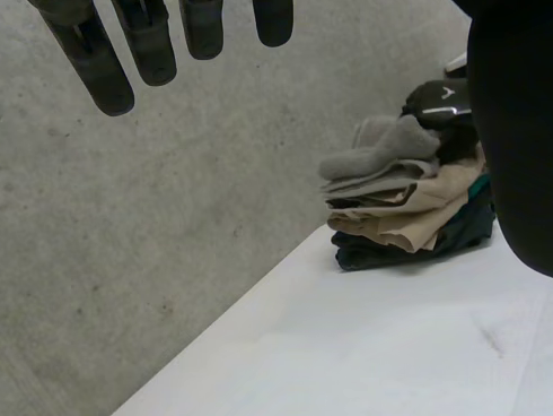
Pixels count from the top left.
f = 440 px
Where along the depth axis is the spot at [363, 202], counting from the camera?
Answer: about 24.1 in
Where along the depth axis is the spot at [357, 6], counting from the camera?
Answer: about 52.2 in
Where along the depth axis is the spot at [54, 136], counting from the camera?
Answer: about 26.5 in
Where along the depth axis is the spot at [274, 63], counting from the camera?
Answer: about 40.7 in
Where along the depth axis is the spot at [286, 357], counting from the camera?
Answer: about 21.6 in
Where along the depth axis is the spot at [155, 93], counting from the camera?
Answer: about 31.7 in
